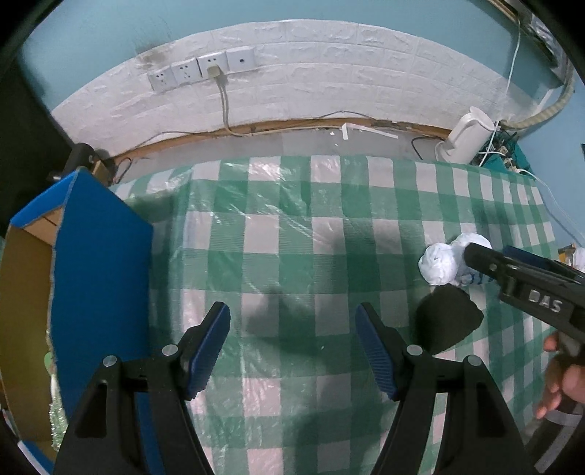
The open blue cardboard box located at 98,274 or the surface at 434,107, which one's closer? The open blue cardboard box located at 98,274 is nearer.
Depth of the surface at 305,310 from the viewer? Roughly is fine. 7 inches, roughly.
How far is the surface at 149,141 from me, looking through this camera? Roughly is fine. Depth: 27 inches.
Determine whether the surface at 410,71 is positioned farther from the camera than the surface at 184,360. Yes
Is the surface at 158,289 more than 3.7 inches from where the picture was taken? Yes
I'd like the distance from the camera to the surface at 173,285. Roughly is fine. Close to 7 inches.
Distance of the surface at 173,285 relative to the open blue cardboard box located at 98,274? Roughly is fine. Straight line: 3 inches.
